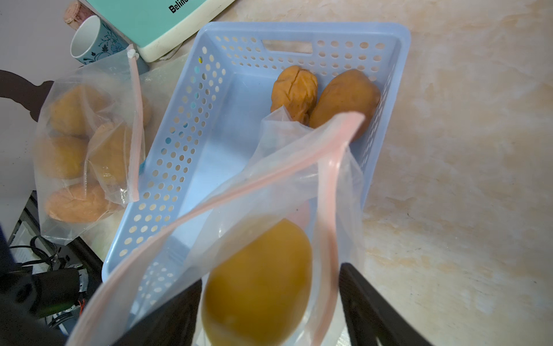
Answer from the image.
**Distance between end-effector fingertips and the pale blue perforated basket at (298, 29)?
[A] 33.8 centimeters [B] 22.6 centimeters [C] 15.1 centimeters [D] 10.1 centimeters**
[B] 22.6 centimeters

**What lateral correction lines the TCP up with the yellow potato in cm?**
left by 0.7 centimeters

